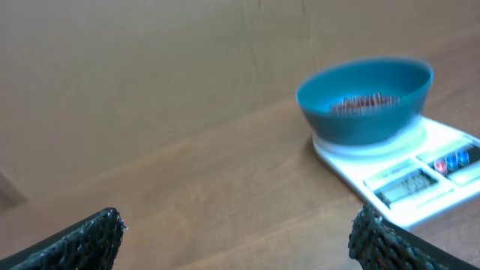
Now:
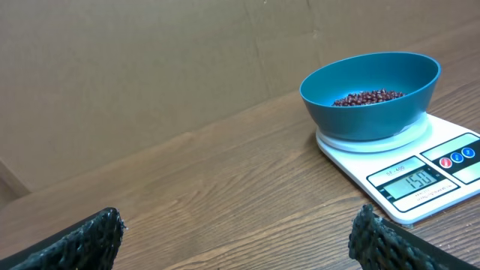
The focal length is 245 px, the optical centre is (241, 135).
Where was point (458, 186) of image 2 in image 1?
[452, 188]
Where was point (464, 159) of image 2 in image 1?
[458, 161]
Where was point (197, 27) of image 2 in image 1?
[194, 34]
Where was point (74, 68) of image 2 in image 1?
[72, 76]
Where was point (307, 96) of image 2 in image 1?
[303, 102]
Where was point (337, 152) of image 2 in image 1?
[334, 157]
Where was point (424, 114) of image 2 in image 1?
[419, 117]
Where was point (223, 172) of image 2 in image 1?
[221, 177]
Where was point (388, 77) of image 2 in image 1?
[382, 82]
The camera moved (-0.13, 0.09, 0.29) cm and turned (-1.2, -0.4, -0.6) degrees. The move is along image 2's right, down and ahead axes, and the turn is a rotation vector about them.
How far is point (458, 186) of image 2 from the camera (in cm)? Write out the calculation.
Match in image 1: (452, 188)
Lens distortion: small
Without the rotation = (452, 188) rotated by (1.2, 0.4, 0.6) degrees = (454, 185)
Disparity in x = 454 − 458 = -4 px, too small to triangulate
Estimated depth ≈ 24.3 cm
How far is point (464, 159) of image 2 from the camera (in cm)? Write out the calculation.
Match in image 1: (458, 161)
Lens distortion: small
Without the rotation = (458, 161) rotated by (1.2, 0.4, 0.6) degrees = (460, 158)
Disparity in x = 460 − 464 = -4 px, too small to triangulate
Estimated depth ≈ 26.4 cm
